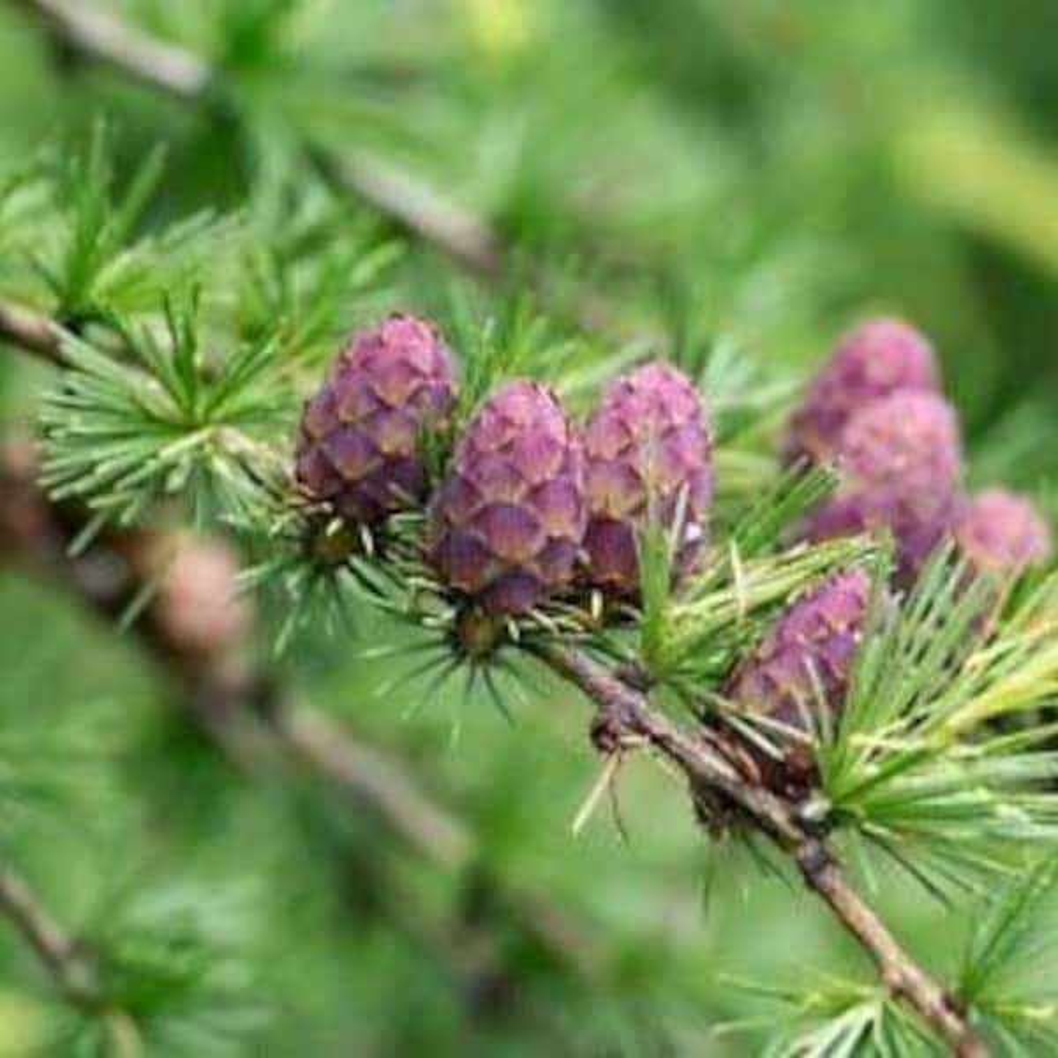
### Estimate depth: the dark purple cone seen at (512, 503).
50.1 cm

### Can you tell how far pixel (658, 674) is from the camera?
50.8 cm

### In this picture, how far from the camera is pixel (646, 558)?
50.5 cm

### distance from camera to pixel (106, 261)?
55.5 cm

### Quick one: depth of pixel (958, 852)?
50.5 cm

